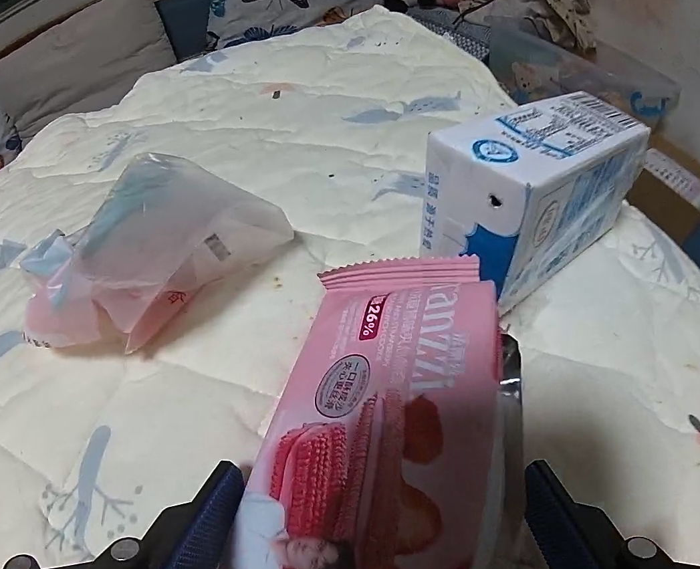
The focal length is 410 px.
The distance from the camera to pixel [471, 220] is 12.6 centimeters.
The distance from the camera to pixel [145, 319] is 13.6 centimeters.
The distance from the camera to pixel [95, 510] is 10.5 centimeters.
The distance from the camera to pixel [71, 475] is 11.3 centimeters.
